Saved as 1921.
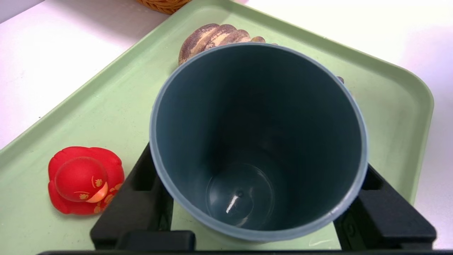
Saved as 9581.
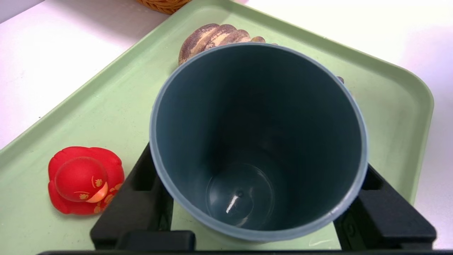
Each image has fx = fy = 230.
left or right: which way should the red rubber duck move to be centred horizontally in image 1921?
Right.

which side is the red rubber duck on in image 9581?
Left.

